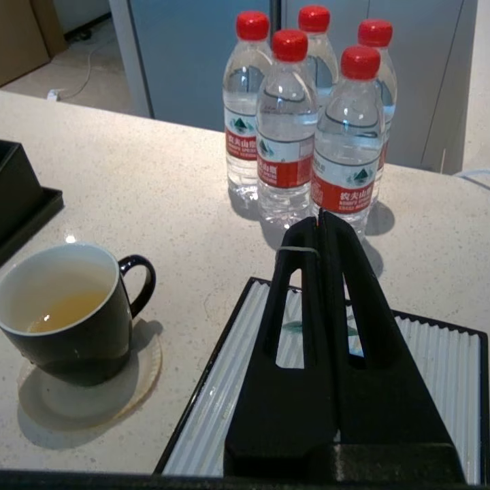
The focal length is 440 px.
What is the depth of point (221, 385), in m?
0.21
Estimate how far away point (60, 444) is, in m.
0.34
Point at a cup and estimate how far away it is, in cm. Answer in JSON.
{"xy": [67, 280], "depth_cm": 35.9}
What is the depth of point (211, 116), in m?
1.82
